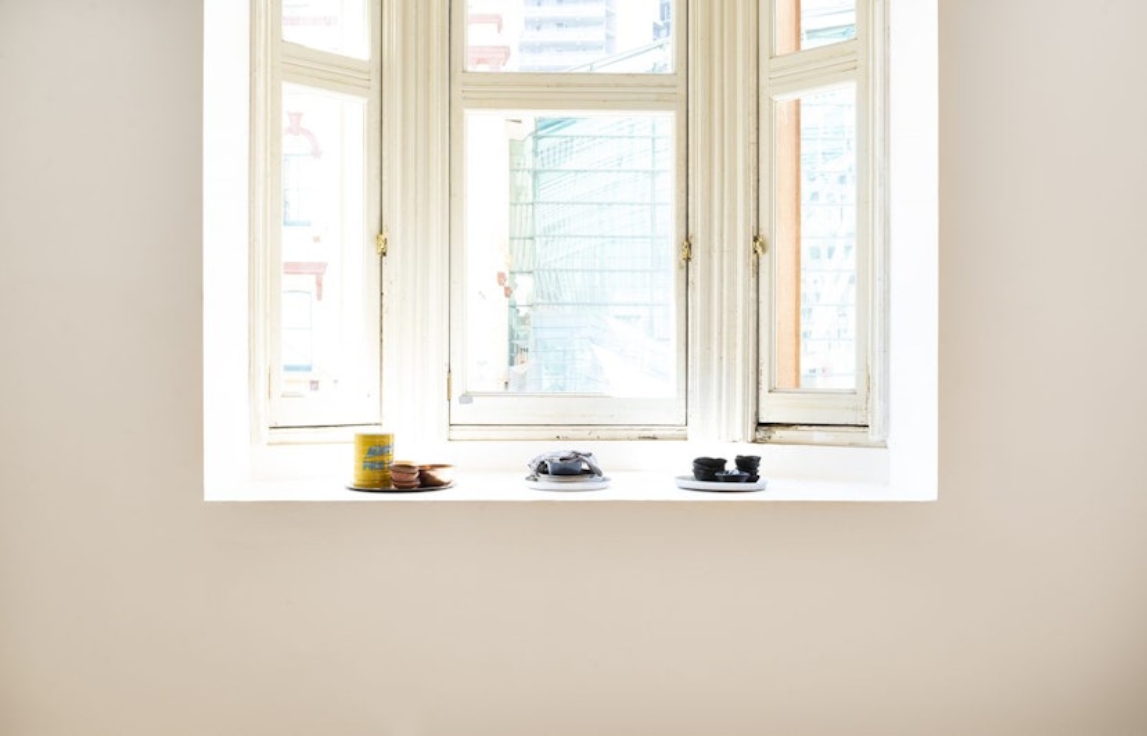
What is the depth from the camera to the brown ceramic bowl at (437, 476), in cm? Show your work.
Opposite edges: (418, 475), (451, 476)
Physical size parallel to the image plane ≈ 8.4 cm
Apparent size = √((451 - 418)² + (476 - 475)²) = 33 px
Focal length ≈ 910 px
Depth = focal length × physical size / apparent size = 910 × 8.4 / 33 = 231.6 cm
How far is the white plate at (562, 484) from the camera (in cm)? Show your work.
Opposite edges: (526, 484), (609, 484)
Physical size parallel to the image plane ≈ 21.2 cm
Apparent size = 609 - 526 = 83 px
Depth = focal length × physical size / apparent size = 910 × 21.2 / 83 = 232.4 cm
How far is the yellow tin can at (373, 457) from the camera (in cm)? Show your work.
Opposite edges: (373, 432), (373, 488)
Physical size parallel to the image plane ≈ 14.5 cm
Apparent size = 488 - 432 = 56 px
Depth = focal length × physical size / apparent size = 910 × 14.5 / 56 = 235.6 cm
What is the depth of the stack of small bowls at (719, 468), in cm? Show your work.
Opposite edges: (692, 468), (759, 468)
Physical size parallel to the image plane ≈ 17.4 cm
Apparent size = 759 - 692 = 67 px
Depth = focal length × physical size / apparent size = 910 × 17.4 / 67 = 236.3 cm
